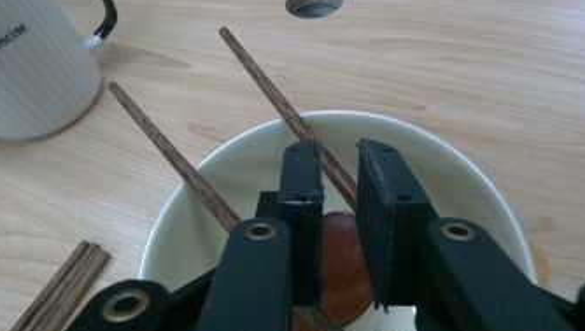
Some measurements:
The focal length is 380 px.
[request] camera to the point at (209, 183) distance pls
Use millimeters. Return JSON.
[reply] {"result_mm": 148}
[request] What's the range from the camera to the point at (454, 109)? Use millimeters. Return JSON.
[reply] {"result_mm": 232}
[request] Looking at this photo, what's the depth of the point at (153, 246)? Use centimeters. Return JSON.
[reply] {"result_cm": 12.9}
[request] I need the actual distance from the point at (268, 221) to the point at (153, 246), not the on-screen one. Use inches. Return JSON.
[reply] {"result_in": 2.8}
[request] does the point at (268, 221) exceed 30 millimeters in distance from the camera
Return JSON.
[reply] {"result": true}
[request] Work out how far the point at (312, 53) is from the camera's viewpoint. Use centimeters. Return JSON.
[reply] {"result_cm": 28.1}
